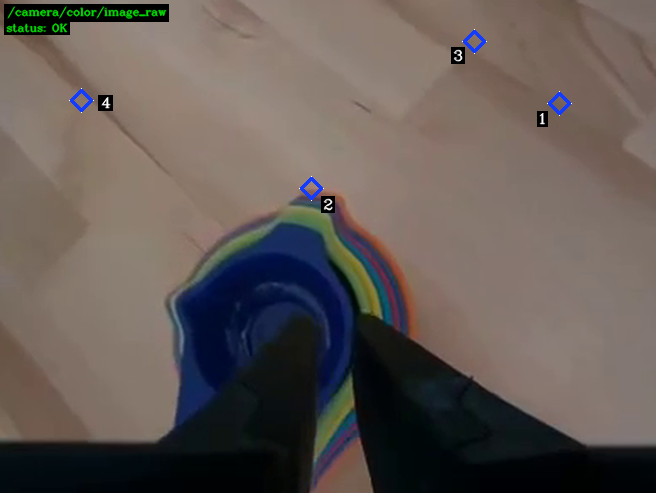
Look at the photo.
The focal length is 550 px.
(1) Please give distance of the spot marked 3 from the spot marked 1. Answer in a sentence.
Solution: The distance is about 4.8 cm.
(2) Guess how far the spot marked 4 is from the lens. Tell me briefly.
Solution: Roughly 29.0 cm.
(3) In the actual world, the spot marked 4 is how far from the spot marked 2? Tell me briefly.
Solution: Roughly 14.3 cm.
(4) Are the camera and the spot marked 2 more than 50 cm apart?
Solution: No
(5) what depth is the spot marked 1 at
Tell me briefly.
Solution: 24.0 cm from the camera.
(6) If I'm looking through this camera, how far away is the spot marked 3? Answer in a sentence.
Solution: The depth is 25.5 cm.
